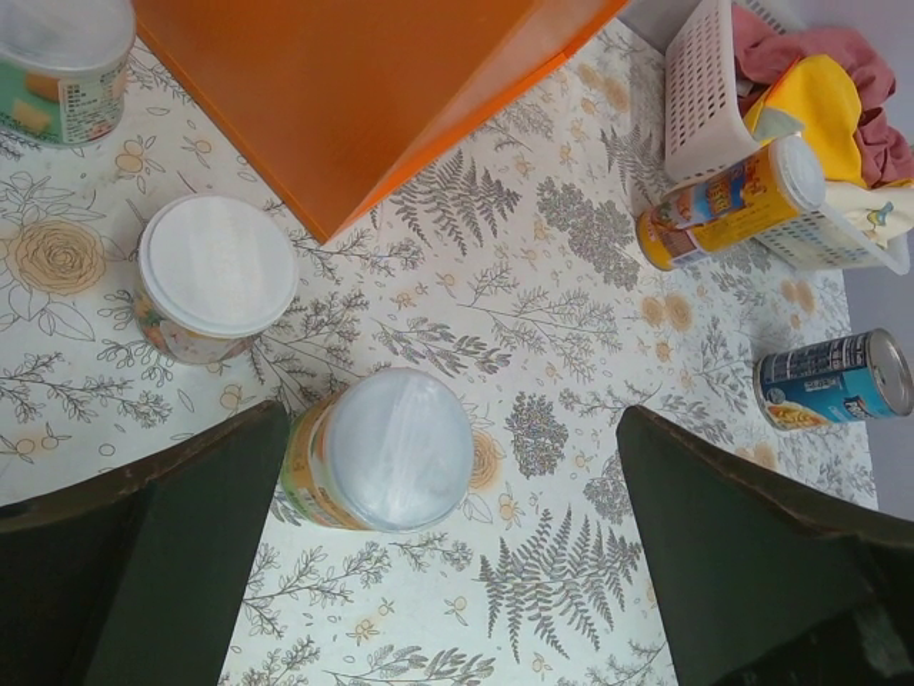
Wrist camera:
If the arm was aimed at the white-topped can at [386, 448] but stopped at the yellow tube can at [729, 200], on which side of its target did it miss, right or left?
Right
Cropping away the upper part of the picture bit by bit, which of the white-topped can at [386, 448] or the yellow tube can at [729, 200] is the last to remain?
The white-topped can
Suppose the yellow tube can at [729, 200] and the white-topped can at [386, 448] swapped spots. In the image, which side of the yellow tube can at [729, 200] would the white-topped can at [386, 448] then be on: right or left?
Right
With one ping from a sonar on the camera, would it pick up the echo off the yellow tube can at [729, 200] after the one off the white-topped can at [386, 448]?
Yes
